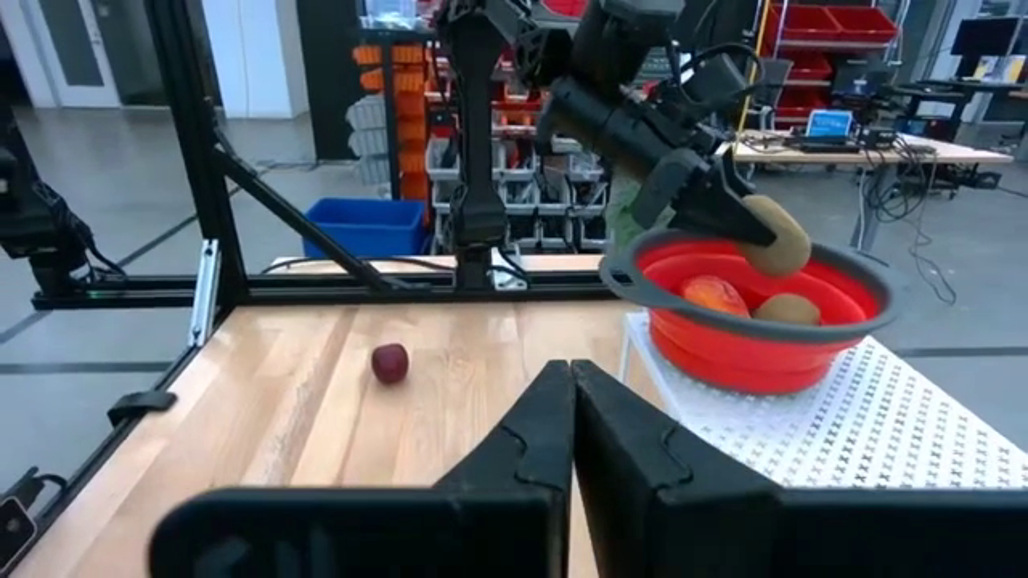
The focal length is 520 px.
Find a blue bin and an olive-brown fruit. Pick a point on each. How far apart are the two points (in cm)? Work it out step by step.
Blue bin: at (376, 230), depth ≈ 241.4 cm
Olive-brown fruit: at (787, 307), depth ≈ 41.6 cm
Difference in the image plane ≈ 91.9 cm
Depth difference = 241.4 - 41.6 = 199.8 cm
Total distance = sqrt(difference in the image plane^2 + depth difference^2) = sqrt(91.9^2 + 199.8^2) = 219.9 cm
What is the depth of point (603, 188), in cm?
242.1
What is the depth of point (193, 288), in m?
0.78
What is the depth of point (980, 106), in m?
4.55
